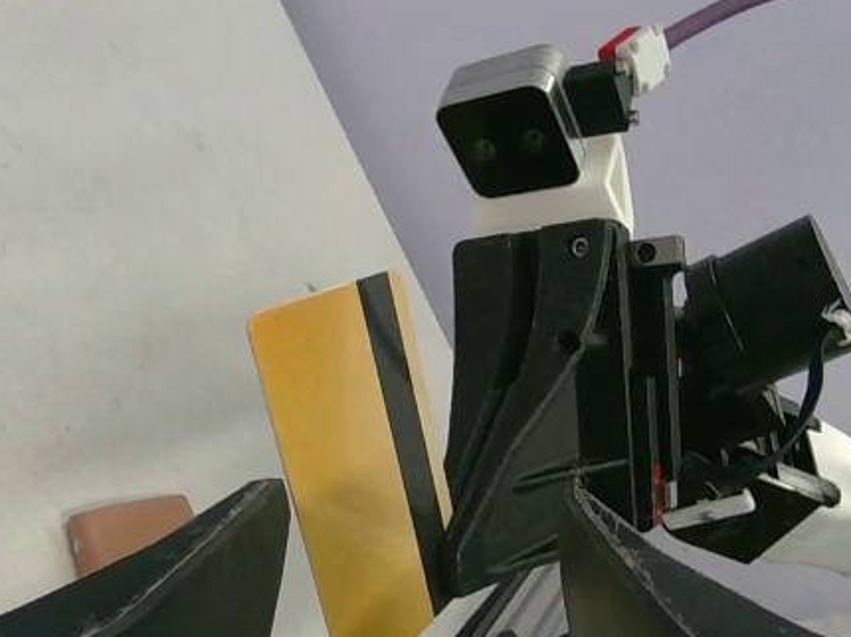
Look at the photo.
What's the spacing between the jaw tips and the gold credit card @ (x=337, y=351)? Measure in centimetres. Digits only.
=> 4.2
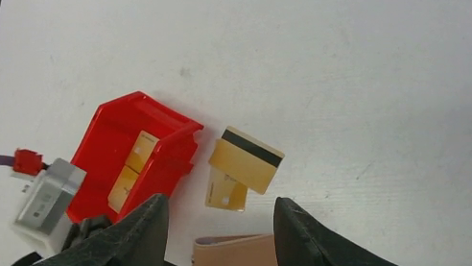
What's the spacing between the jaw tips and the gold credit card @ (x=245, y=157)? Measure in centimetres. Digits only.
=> 30.5
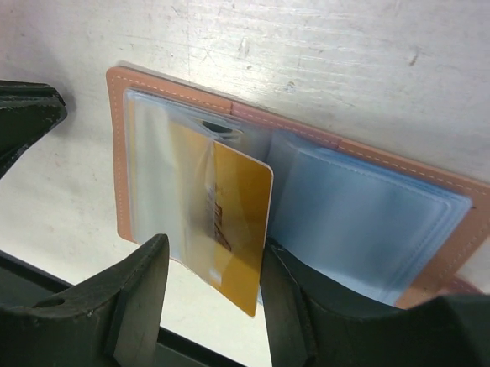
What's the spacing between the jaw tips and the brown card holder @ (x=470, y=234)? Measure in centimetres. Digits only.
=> 9.9
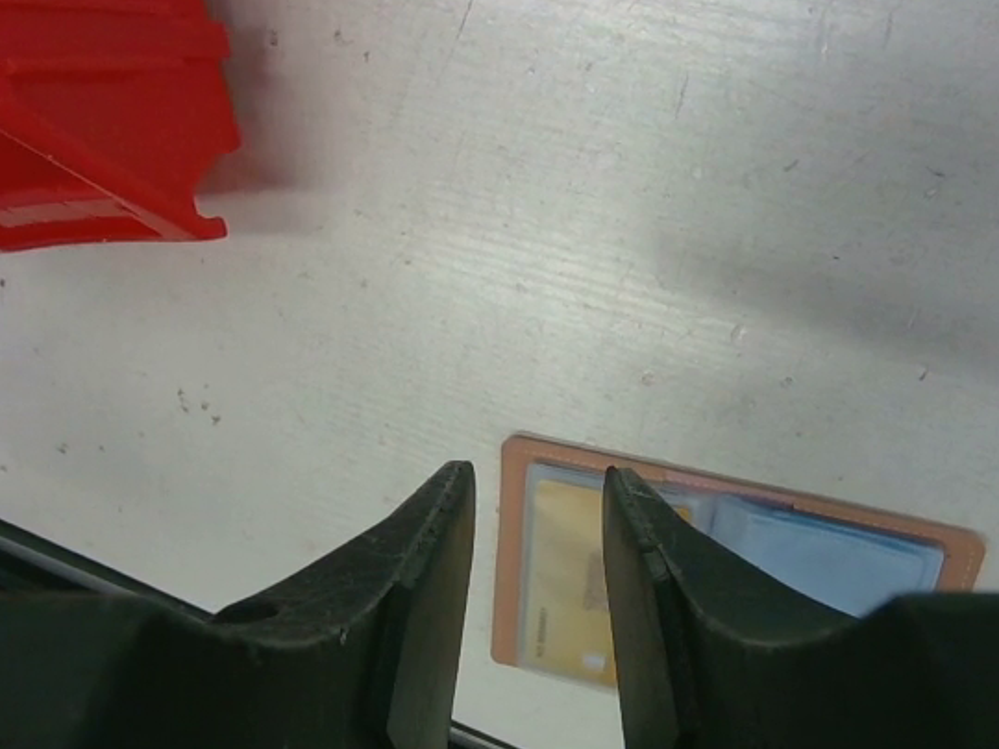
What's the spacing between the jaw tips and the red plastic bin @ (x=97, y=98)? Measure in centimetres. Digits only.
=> 15.1
